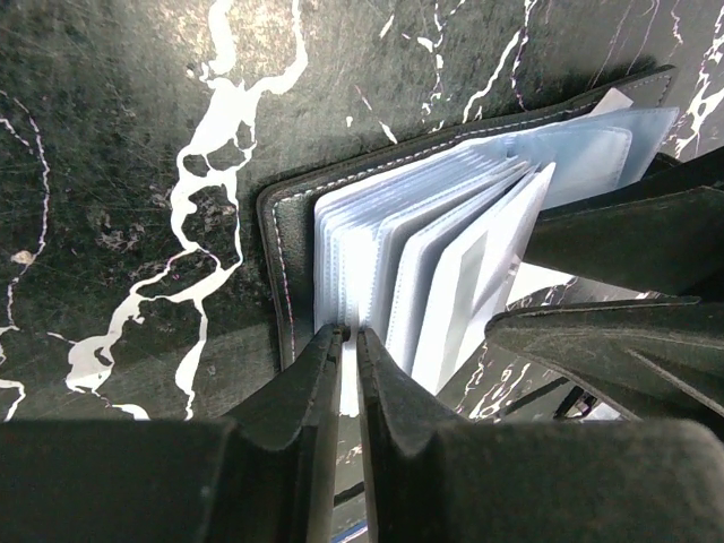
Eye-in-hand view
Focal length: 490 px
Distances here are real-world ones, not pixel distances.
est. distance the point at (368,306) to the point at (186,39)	7.8 centimetres.
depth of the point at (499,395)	34.8 centimetres.
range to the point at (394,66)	11.3 centimetres.
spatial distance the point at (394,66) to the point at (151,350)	9.5 centimetres.
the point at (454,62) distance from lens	12.2 centimetres.
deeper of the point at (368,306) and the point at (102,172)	The point at (368,306).
